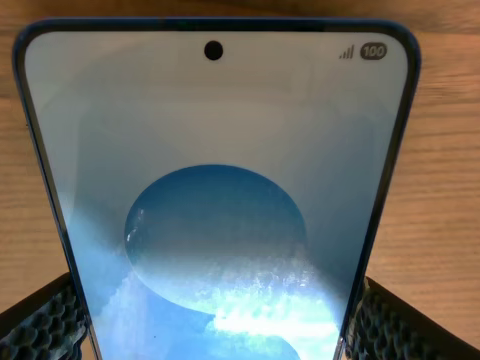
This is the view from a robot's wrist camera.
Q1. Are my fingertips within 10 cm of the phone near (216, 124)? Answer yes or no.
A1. Yes.

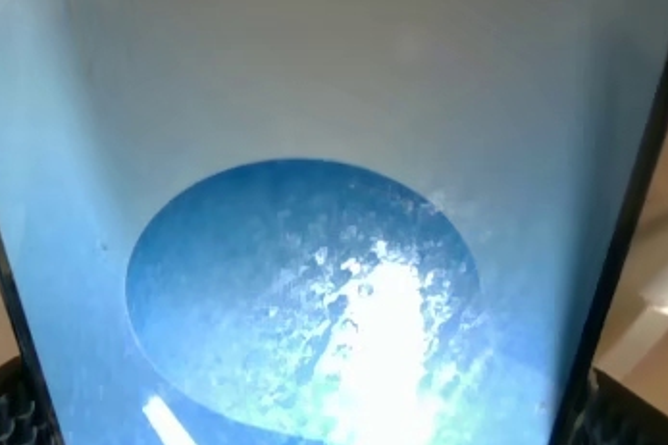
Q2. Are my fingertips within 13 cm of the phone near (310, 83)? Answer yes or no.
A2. Yes.

